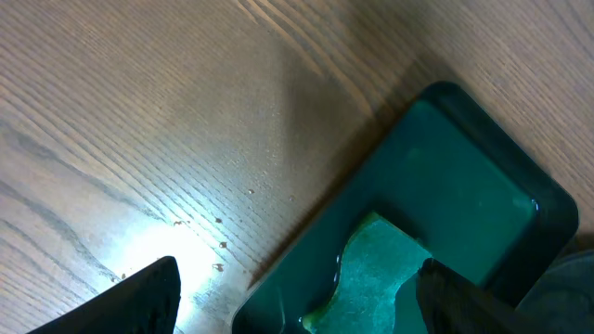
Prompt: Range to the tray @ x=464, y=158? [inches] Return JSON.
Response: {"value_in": 11}

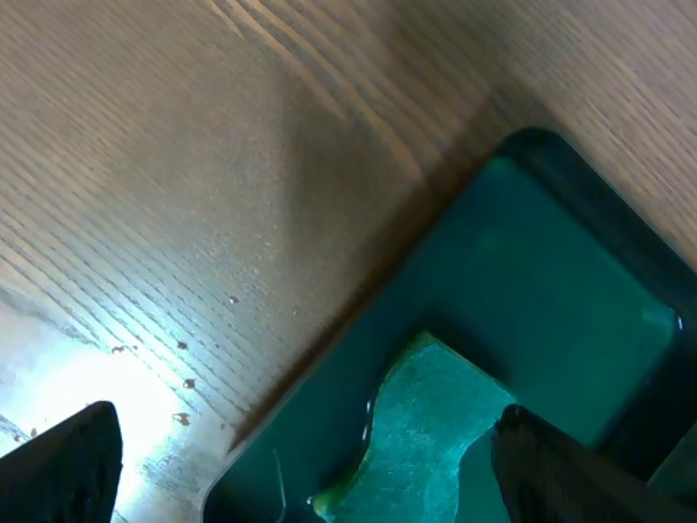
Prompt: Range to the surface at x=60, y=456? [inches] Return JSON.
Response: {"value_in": 3}

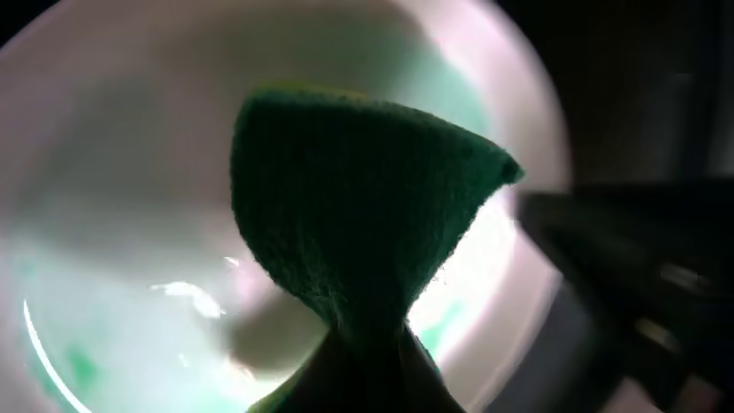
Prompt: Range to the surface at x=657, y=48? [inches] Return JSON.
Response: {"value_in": 7}

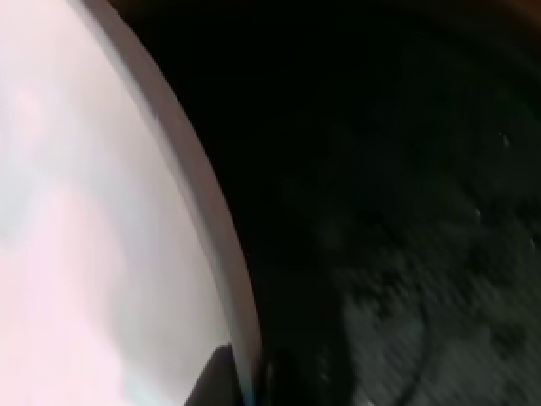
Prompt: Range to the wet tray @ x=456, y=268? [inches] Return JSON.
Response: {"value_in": 12}

